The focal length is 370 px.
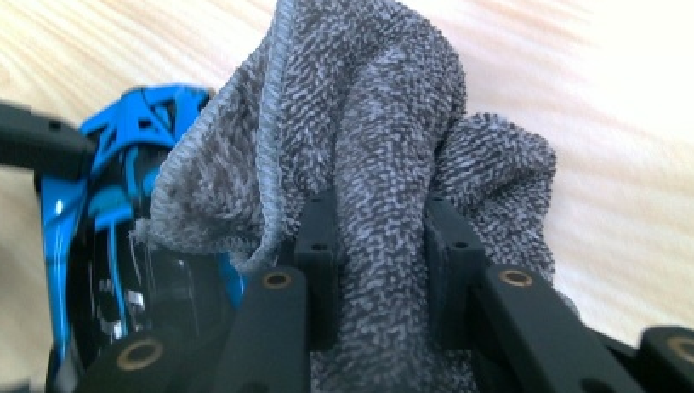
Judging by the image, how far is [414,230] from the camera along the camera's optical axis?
0.078 meters

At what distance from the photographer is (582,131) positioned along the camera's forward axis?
136 millimetres

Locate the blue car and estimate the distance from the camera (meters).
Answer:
(126,191), 0.116 meters

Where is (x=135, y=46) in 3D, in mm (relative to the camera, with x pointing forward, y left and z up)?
(172, 100, 71)

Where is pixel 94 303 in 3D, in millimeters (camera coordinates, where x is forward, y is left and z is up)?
(103, 72, -30)

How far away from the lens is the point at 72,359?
0.097 meters

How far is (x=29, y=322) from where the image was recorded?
5.11 inches

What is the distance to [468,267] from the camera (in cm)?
7.0

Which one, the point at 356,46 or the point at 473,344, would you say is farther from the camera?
the point at 356,46

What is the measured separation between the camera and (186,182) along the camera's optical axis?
79 millimetres

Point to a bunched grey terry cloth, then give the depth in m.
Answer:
(381, 148), 0.085 m

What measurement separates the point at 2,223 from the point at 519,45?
0.221 m

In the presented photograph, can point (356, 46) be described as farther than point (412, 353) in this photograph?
Yes

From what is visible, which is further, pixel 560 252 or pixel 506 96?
pixel 506 96

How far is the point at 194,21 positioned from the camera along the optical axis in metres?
0.174

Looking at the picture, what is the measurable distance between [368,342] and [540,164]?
65mm

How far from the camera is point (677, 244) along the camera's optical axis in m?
0.119

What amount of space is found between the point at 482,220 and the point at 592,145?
7.0 cm
